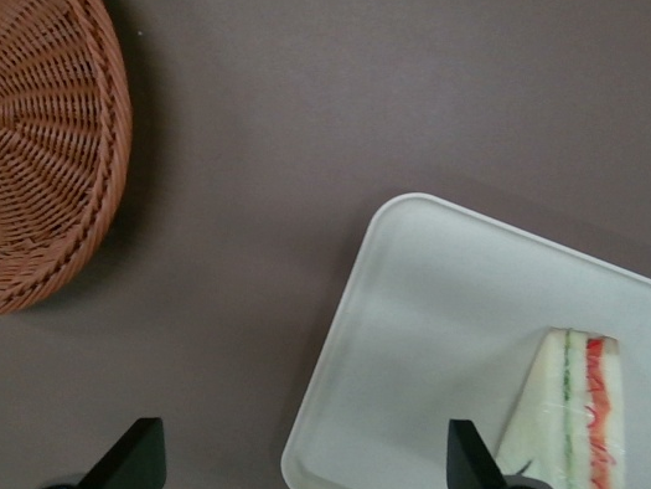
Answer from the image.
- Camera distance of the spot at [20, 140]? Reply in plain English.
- The spot at [20, 140] is at a depth of 365 mm.
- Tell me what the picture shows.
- A robot gripper's dark fingers are at the bottom edge, above a grey-brown surface with a woven brown basket and a white tray holding a wrapped sandwich.
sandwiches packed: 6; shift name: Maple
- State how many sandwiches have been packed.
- 6 sandwiches have been packed.
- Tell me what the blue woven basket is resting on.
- The woven basket is brown rather than blue, and it is resting on a grey-brown surface.
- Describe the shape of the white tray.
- The white tray looks rectangular with rounded corners.
